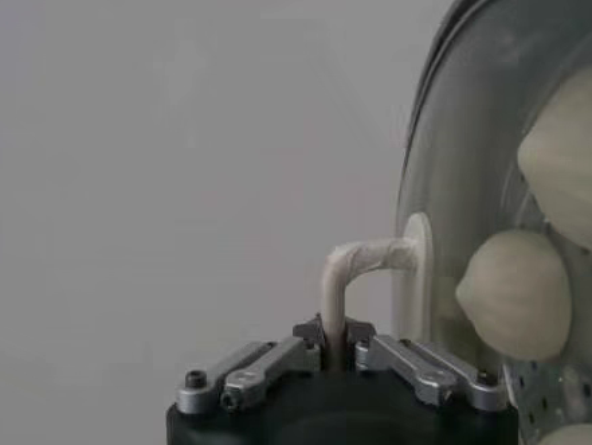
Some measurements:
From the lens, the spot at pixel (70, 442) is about 54 centimetres away.
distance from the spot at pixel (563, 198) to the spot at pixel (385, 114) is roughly 41 centimetres
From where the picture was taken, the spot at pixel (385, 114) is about 56 centimetres away.
